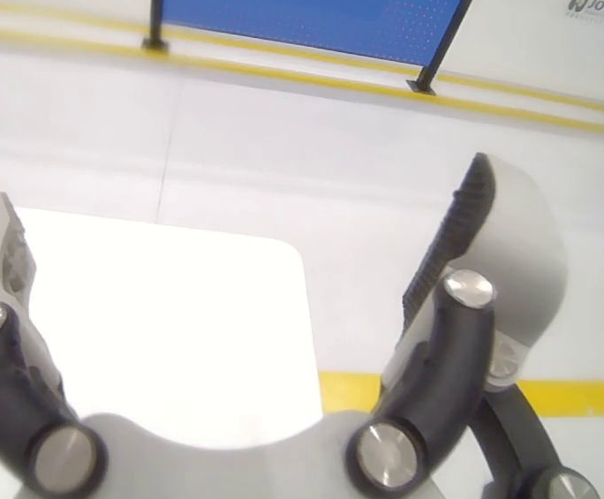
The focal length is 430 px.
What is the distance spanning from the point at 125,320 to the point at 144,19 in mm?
1933

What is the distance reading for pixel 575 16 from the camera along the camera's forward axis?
210.2cm

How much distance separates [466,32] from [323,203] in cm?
135.4

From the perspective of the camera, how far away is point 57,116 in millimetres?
1426

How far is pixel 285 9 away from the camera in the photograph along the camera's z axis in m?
1.883

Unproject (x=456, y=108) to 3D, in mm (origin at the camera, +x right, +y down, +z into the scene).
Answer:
(798, -720, 2162)

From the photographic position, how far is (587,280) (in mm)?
1606

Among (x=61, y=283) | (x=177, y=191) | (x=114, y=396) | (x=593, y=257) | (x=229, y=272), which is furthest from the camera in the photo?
(x=593, y=257)

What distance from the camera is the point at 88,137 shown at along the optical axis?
1.404 m

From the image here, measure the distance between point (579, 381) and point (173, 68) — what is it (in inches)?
72.77

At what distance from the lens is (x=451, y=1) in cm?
196.0

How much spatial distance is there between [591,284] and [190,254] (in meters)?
1.597

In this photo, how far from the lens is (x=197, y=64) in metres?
1.842

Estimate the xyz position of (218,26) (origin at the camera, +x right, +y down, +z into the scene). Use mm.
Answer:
(-389, -1087, 1902)

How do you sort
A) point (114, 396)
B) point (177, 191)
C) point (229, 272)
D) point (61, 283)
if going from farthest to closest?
point (177, 191), point (229, 272), point (61, 283), point (114, 396)

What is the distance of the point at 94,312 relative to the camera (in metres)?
0.393

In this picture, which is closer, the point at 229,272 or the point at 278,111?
the point at 229,272

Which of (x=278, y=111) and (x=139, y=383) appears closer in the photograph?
(x=139, y=383)

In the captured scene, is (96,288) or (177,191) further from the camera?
(177,191)

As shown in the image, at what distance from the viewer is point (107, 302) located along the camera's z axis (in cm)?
40.2

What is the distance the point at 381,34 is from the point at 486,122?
68.7cm

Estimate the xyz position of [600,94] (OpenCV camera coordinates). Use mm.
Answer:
(1749, -898, 2509)

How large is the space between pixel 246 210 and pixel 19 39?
1.368 metres
